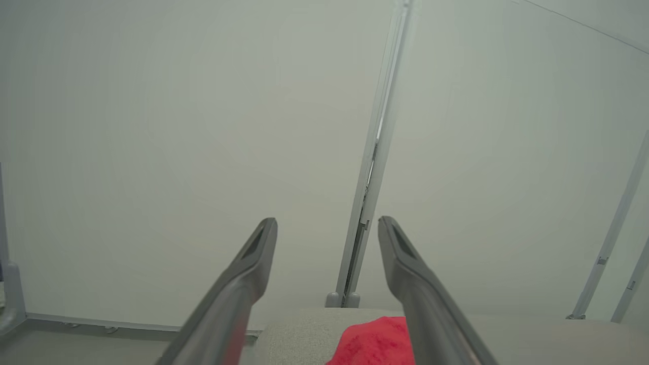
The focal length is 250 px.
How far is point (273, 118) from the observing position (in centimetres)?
68.3

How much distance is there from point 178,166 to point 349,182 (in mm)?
484

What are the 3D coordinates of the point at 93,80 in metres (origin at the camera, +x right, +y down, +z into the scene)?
(-0.550, -0.243, 0.574)

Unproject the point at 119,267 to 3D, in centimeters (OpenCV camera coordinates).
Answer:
(-58.5, 24.7, 69.9)

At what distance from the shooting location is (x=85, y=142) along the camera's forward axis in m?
0.61

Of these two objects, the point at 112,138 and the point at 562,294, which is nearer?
the point at 112,138

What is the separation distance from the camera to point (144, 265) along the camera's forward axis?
0.71 metres

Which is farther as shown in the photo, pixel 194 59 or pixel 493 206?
pixel 493 206

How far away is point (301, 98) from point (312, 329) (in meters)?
0.55

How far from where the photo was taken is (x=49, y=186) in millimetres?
615

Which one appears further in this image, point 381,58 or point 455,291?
point 455,291

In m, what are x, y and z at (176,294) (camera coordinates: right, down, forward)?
(-0.449, 0.347, 0.750)

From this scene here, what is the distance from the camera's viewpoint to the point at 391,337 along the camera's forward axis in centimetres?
33.9

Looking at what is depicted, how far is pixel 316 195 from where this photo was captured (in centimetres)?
76.2

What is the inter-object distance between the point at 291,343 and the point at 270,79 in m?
0.60

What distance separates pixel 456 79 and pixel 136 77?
0.85 metres

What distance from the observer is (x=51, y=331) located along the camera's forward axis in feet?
2.28

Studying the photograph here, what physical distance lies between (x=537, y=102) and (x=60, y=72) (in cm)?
131.4

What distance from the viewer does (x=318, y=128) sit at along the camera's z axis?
2.338 ft

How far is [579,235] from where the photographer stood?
0.93 m

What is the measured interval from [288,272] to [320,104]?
0.53 m
